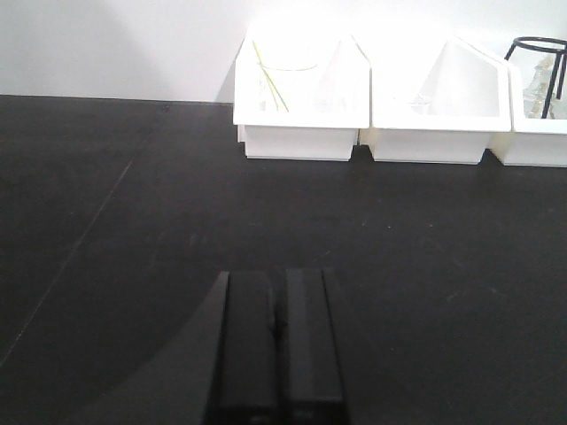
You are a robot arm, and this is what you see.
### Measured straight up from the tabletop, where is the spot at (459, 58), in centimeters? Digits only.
9.3

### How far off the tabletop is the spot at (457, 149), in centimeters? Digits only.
2.4

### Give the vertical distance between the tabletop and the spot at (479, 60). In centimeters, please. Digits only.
10.5

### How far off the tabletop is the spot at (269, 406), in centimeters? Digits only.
17.4

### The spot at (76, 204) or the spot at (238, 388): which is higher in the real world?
spot at (238, 388)

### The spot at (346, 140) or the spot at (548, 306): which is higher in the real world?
spot at (346, 140)

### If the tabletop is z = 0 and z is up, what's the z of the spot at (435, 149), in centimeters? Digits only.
2.3

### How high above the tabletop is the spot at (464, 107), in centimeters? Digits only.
4.7

